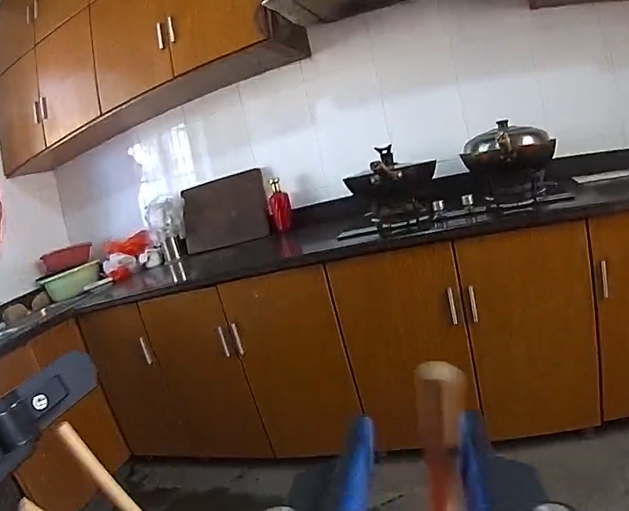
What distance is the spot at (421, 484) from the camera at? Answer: In this image, the depth of the spot at (421, 484) is roughly 1337 mm.
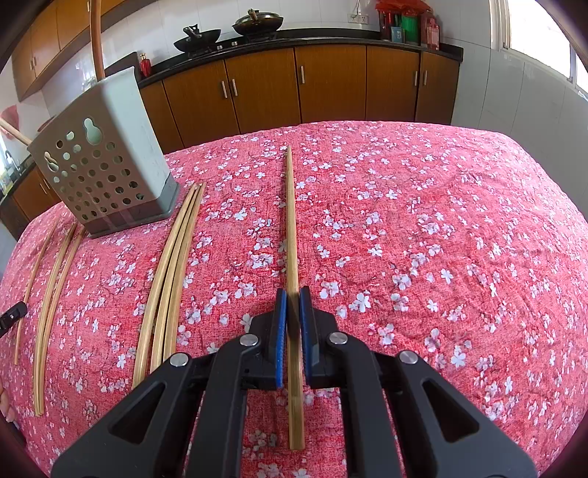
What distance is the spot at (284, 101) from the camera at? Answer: In this image, the depth of the spot at (284, 101) is roughly 1121 mm.
